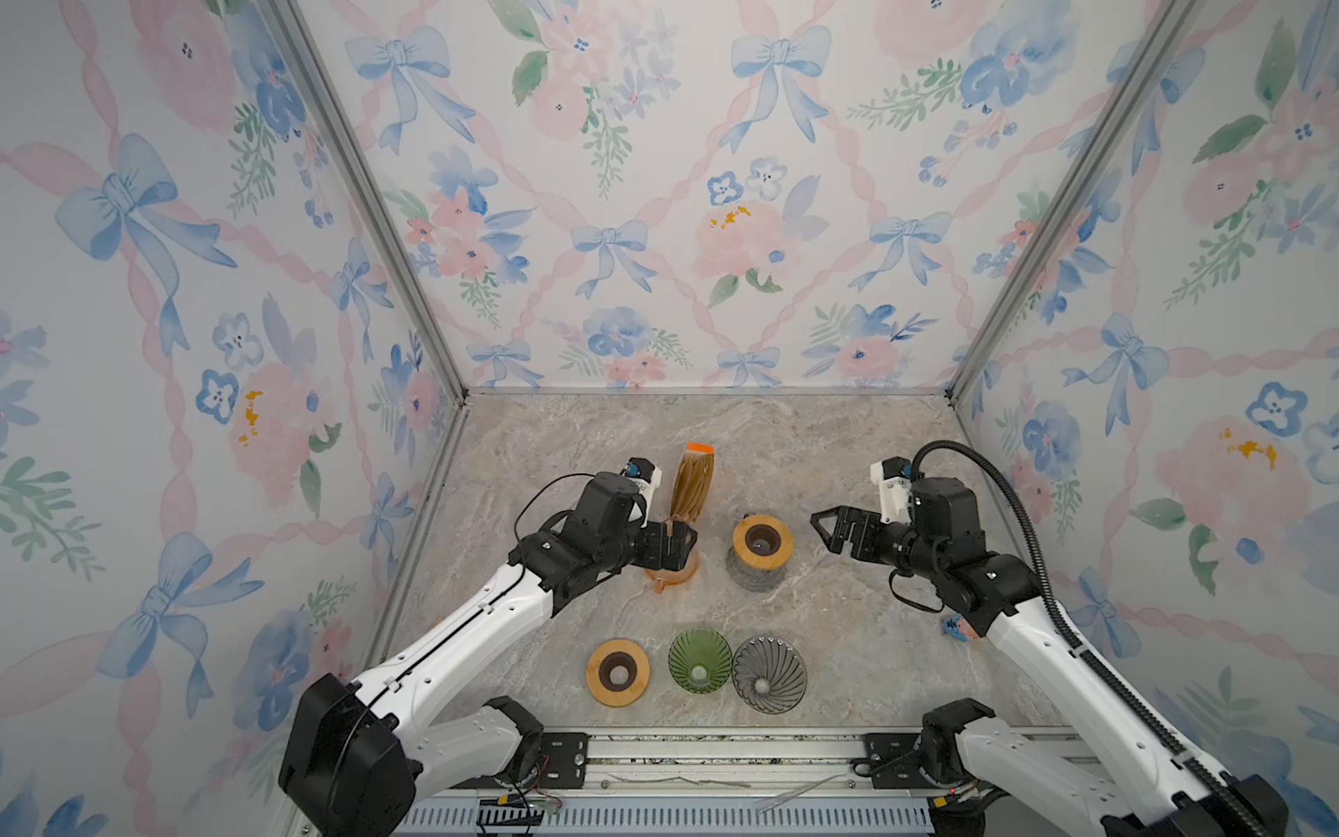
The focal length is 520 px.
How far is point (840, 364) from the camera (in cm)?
124.0
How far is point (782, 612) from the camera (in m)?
0.909
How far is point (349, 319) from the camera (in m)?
0.881
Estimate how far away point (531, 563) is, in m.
0.559
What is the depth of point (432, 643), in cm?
46.3
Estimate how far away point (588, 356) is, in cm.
121.8
